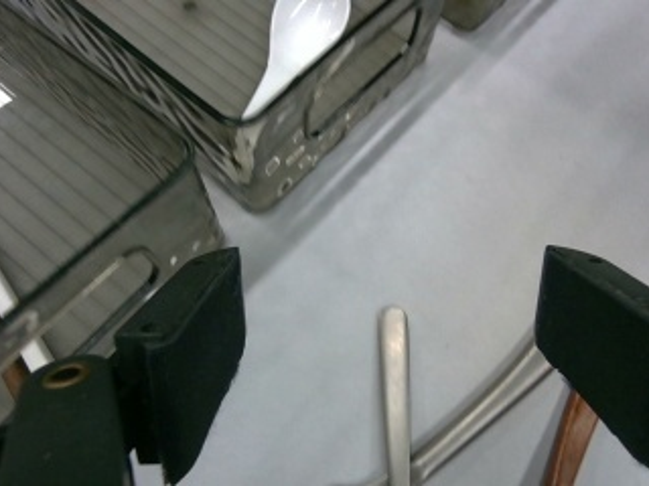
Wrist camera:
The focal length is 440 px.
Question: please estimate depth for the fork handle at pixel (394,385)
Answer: I'd say 191 millimetres.

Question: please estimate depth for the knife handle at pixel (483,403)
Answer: I'd say 190 millimetres.

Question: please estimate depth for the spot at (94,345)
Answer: I'd say 167 millimetres.

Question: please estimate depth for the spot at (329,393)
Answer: I'd say 191 millimetres.

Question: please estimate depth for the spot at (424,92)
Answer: I'd say 254 millimetres.

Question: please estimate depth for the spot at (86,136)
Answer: I'd say 233 millimetres.

